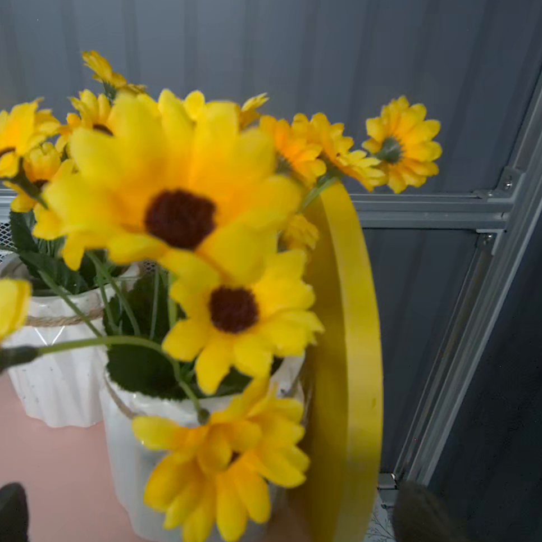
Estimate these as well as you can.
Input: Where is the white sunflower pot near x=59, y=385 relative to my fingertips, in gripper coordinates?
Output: Left: 8.9 centimeters, then down: 5.0 centimeters, then forward: 10.3 centimeters
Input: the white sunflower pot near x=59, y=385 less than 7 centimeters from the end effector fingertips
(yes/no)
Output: No
